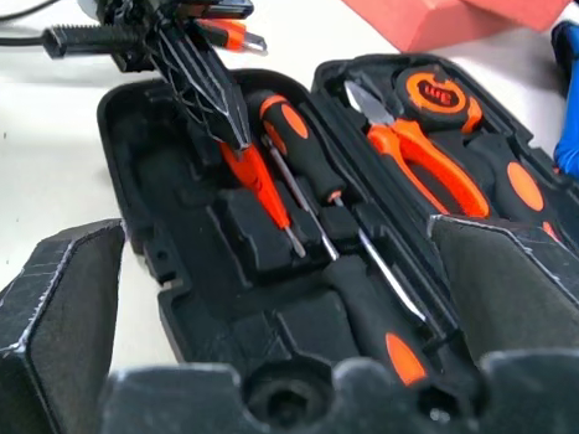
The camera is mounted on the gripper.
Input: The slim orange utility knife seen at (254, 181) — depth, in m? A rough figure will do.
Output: 0.27
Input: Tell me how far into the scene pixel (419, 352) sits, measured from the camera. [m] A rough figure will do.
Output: 0.23
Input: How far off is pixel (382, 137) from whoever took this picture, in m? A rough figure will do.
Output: 0.31
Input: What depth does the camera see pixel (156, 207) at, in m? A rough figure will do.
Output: 0.25
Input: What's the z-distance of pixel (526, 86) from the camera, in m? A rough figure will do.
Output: 0.46
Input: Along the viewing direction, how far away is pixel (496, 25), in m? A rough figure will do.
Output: 0.48
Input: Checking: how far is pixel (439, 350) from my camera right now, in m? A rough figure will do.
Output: 0.24
